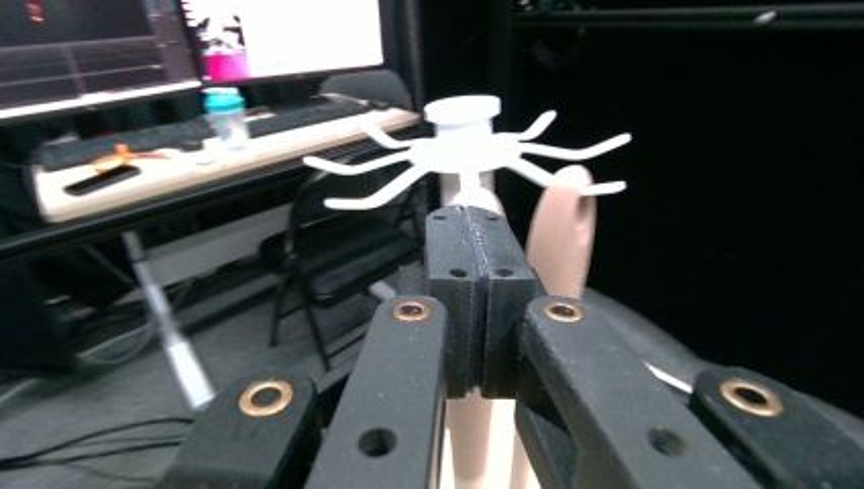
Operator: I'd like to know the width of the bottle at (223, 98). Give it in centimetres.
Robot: about 8 cm
